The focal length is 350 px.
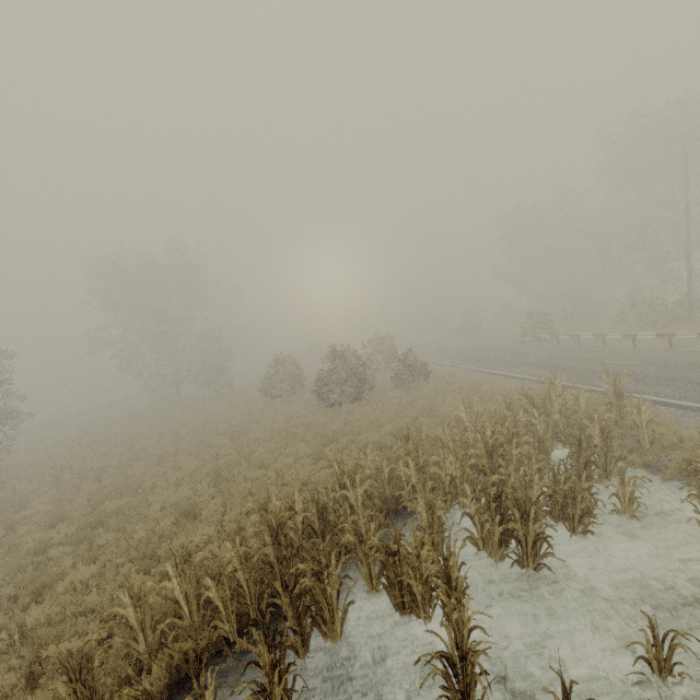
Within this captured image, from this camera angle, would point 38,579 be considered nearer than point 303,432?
Yes

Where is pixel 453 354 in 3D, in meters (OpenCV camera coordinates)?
(9.39, 0.45, 31.78)

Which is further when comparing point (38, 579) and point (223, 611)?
point (38, 579)

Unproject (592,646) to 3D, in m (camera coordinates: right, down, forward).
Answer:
(3.61, 4.43, 5.22)

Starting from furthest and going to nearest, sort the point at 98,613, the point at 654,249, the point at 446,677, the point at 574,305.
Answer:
1. the point at 574,305
2. the point at 654,249
3. the point at 98,613
4. the point at 446,677

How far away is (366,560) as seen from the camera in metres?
6.57

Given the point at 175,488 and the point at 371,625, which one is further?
the point at 175,488

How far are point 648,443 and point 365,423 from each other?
33.7ft

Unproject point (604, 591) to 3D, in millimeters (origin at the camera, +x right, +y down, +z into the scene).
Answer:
(4396, 4169, 6051)

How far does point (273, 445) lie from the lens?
16.0m

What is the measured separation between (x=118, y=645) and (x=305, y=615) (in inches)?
124

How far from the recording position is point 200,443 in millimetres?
18312

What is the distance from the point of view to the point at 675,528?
7.12 m

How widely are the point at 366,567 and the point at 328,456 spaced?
6337 millimetres

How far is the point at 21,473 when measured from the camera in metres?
20.7

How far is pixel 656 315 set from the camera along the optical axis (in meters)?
24.1

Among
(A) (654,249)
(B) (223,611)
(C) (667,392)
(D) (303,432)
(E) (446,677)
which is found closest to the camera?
(E) (446,677)

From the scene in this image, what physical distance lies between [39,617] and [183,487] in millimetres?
4711

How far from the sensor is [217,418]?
85.6ft

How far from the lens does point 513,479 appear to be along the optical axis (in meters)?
7.60

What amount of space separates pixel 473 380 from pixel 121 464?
1924cm
